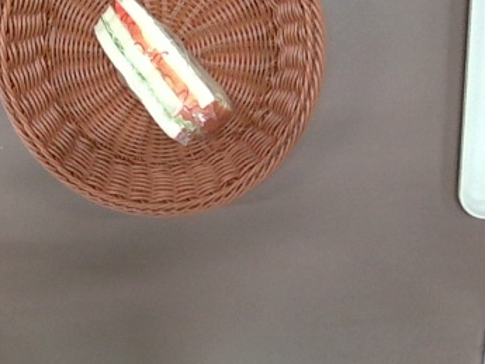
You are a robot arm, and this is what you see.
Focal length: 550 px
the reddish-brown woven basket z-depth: 21 inches
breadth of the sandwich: 2 inches
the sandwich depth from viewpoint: 17 inches
